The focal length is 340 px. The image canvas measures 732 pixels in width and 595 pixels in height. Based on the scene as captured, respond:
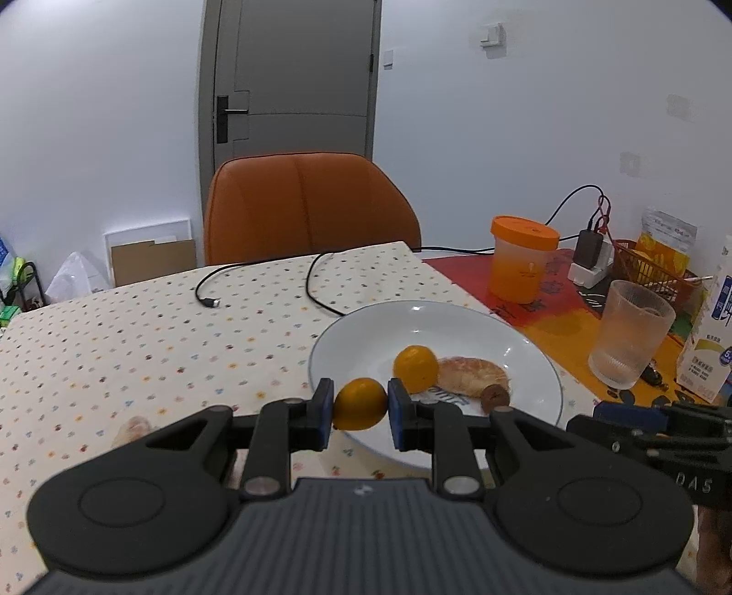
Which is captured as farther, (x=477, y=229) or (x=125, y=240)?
(x=125, y=240)

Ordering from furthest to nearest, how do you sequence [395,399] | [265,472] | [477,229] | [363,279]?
[477,229], [363,279], [395,399], [265,472]

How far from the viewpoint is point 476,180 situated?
108.3 centimetres

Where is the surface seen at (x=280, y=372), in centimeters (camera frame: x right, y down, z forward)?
(-7.5, 6.0, 29.8)

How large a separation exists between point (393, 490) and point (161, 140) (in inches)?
67.02

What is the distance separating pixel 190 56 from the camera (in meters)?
1.093

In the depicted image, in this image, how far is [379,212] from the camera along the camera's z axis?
28.84 inches

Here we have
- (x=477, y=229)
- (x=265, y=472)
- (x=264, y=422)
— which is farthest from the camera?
(x=477, y=229)

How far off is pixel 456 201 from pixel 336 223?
0.670 meters

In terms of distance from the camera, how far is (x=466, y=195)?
114.7 centimetres

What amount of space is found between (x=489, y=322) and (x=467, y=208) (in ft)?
3.078

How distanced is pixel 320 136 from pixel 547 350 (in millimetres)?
1557

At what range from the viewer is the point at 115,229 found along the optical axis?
1.302 meters

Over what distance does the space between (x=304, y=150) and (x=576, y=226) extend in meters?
1.292

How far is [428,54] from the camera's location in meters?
1.107

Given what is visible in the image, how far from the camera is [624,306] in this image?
264 mm

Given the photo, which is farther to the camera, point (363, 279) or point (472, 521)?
point (363, 279)

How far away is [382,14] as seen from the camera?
1.294 meters

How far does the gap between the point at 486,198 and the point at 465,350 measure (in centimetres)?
89.4

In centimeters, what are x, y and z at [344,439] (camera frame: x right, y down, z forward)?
(-1.4, 9.9, 24.0)

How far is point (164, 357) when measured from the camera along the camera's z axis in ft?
0.983

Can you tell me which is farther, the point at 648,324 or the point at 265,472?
the point at 648,324

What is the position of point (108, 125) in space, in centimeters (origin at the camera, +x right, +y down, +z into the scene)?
(-117.0, -82.7, 106.5)
